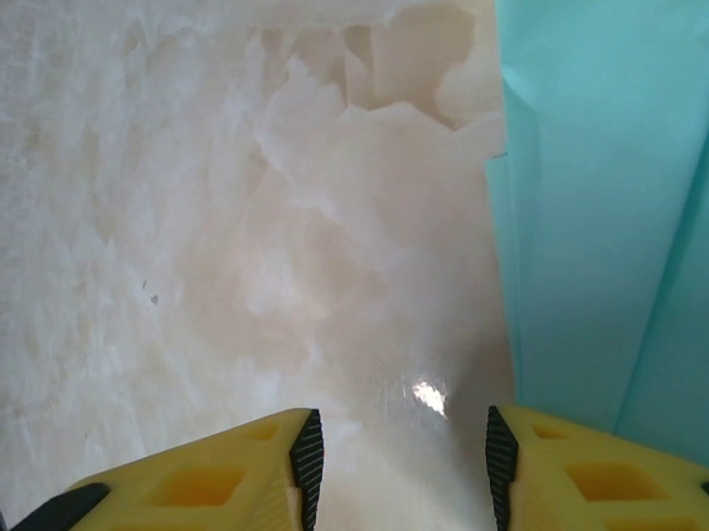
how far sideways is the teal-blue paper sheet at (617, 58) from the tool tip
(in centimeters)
Right by 3.8 cm
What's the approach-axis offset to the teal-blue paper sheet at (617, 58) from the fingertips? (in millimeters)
25 mm
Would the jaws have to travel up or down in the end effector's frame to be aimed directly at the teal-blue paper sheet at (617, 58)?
Up
